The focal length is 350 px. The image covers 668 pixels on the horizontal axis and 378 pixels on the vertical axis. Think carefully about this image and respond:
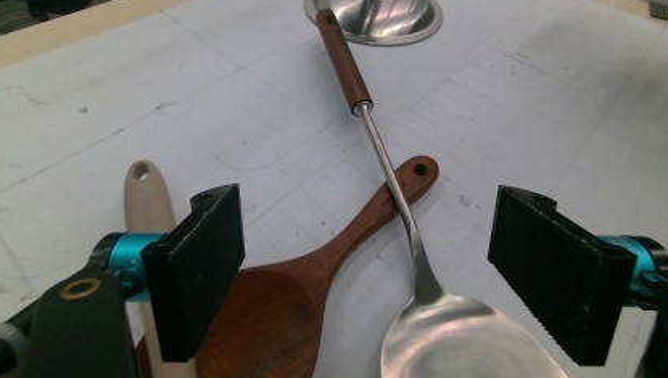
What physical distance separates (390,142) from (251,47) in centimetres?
16.2

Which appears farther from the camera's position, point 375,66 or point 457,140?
point 375,66

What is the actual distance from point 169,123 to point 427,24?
265 millimetres

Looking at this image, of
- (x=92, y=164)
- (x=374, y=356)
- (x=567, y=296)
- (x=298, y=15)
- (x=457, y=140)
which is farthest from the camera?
(x=298, y=15)

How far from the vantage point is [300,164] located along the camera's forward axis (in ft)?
0.792

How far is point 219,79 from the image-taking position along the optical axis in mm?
290

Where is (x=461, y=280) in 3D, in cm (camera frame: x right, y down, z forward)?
(7.2, 5.2, 19.9)

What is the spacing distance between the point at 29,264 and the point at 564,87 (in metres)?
0.416

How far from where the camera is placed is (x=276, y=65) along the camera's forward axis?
306 mm

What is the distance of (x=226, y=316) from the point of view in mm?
168

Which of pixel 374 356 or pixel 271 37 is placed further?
pixel 271 37

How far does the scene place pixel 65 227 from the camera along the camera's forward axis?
20.4 centimetres

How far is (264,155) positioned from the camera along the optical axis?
0.803ft

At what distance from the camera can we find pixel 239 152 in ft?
0.805

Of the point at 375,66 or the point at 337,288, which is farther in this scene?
the point at 375,66

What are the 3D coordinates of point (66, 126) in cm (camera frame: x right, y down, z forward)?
(-19.3, -4.5, 25.0)

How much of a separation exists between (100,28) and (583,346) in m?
0.413

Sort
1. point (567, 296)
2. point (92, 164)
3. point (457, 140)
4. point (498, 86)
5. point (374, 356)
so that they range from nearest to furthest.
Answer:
1. point (567, 296)
2. point (374, 356)
3. point (92, 164)
4. point (457, 140)
5. point (498, 86)

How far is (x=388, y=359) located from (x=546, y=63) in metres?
0.316

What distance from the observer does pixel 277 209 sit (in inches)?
8.62

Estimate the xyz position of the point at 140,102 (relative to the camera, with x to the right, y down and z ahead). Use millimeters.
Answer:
(-150, -67, 269)

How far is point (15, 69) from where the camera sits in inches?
11.11

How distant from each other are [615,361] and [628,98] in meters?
0.245
